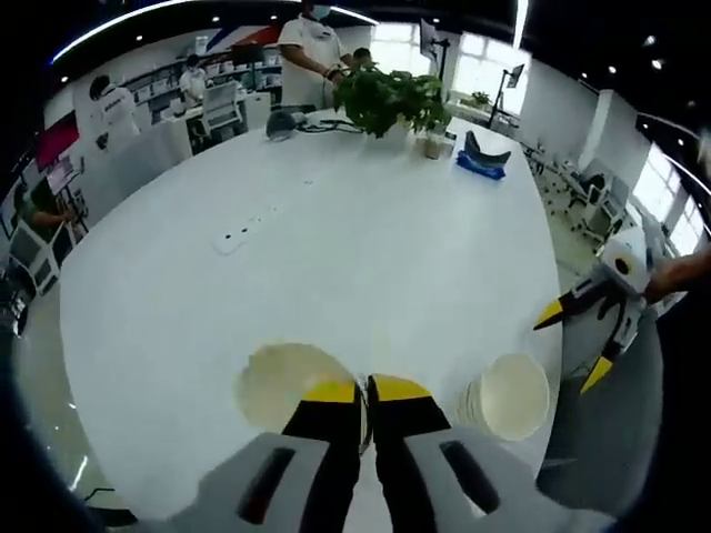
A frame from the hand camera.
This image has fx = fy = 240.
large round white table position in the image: (333, 244)
